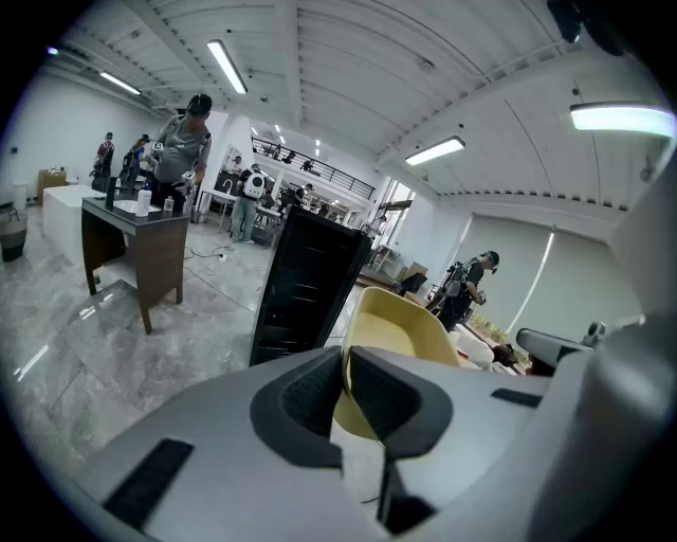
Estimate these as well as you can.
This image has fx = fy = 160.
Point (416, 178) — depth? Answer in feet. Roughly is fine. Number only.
11
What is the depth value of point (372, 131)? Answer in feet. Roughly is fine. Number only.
8
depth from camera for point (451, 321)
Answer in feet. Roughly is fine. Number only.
6
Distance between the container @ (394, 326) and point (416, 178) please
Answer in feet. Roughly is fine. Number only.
14
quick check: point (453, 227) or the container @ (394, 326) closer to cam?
container @ (394, 326)
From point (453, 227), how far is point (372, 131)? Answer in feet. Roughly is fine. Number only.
9
